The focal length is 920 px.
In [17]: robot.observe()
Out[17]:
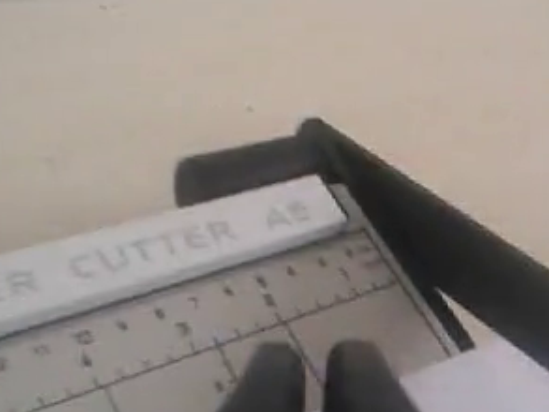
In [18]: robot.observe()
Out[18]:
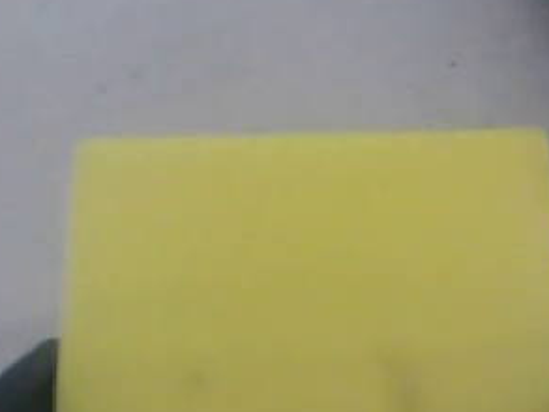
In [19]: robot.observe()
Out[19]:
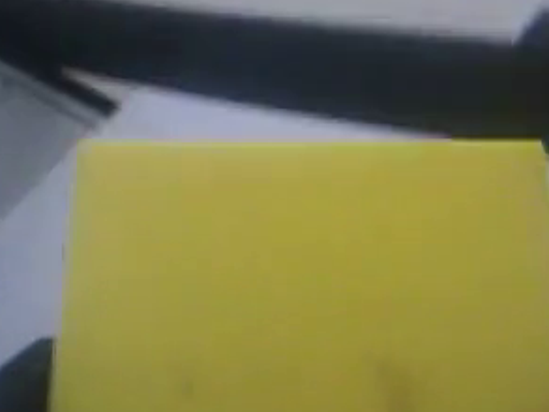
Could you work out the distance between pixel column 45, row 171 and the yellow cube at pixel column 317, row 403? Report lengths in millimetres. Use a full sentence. The vector from pixel column 45, row 171 to the yellow cube at pixel column 317, row 403 has a length of 134 millimeters.
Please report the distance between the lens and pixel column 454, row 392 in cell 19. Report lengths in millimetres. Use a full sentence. The distance between the lens and pixel column 454, row 392 in cell 19 is 104 millimeters.
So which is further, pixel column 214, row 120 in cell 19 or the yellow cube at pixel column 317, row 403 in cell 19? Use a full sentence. Of pixel column 214, row 120 in cell 19 and the yellow cube at pixel column 317, row 403 in cell 19, the one with the larger depth is pixel column 214, row 120 in cell 19.
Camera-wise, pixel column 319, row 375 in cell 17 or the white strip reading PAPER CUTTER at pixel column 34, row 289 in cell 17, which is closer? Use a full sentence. Out of pixel column 319, row 375 in cell 17 and the white strip reading PAPER CUTTER at pixel column 34, row 289 in cell 17, closest to the camera is pixel column 319, row 375 in cell 17.
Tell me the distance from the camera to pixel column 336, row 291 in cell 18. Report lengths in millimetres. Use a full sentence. Pixel column 336, row 291 in cell 18 is at a depth of 108 millimeters.
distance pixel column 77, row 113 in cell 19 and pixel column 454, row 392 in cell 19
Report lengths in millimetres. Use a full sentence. The estimated distance from pixel column 454, row 392 in cell 19 to pixel column 77, row 113 in cell 19 is 150 millimeters.
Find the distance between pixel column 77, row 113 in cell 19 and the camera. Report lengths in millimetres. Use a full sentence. Pixel column 77, row 113 in cell 19 sits 230 millimeters from the camera.
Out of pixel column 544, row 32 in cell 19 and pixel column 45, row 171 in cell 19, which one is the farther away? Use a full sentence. Comparing pixel column 45, row 171 in cell 19 and pixel column 544, row 32 in cell 19, the more distant object is pixel column 45, row 171 in cell 19.
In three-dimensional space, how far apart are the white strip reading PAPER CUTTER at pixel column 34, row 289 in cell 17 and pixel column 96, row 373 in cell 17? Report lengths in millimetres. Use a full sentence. The distance separating the white strip reading PAPER CUTTER at pixel column 34, row 289 in cell 17 and pixel column 96, row 373 in cell 17 is roughly 24 millimeters.
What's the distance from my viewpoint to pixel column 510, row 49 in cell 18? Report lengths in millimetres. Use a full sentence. The photo places pixel column 510, row 49 in cell 18 at a depth of 191 millimeters.
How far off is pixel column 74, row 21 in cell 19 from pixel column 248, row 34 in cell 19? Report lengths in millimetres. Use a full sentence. The distance from pixel column 248, row 34 in cell 19 to pixel column 74, row 21 in cell 19 is 53 millimeters.
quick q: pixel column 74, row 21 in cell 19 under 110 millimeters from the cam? No.
